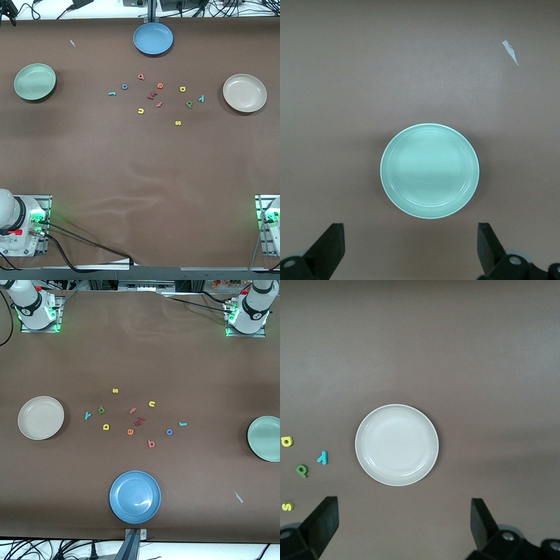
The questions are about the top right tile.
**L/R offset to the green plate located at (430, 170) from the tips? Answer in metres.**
0.019 metres to the right

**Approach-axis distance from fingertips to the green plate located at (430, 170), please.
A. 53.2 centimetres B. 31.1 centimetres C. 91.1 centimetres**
B

